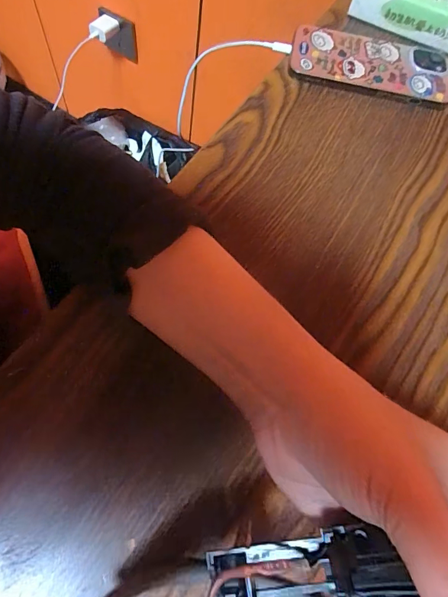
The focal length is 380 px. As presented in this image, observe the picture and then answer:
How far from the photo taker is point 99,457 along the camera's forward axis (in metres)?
0.224

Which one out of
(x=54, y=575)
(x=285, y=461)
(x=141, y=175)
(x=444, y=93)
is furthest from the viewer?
(x=444, y=93)

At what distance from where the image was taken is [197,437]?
230mm

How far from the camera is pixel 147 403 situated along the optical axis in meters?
0.233

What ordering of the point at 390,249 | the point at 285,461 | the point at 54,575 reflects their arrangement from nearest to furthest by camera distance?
the point at 285,461 → the point at 54,575 → the point at 390,249

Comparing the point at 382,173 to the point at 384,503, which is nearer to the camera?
the point at 384,503

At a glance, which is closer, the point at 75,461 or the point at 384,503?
the point at 384,503

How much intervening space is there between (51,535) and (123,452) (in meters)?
0.047

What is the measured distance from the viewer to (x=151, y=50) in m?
0.663

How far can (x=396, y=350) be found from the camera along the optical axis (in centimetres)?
25.7

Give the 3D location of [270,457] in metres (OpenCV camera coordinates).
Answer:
(0.018, 0.062, 0.178)

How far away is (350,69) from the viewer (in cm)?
30.4

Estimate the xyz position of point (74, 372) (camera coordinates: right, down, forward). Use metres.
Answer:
(-0.088, 0.039, 0.229)

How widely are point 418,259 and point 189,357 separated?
0.177m

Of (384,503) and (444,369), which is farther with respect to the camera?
(444,369)

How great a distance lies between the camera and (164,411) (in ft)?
0.763

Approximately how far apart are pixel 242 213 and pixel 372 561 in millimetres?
190

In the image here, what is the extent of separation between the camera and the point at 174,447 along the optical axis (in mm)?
229

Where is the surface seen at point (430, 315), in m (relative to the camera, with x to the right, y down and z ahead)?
(0.131, 0.006, 0.266)

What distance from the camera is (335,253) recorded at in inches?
10.65

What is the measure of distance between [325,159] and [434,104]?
4.54 inches

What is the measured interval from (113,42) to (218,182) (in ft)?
1.988

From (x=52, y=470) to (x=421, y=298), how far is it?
0.242 m
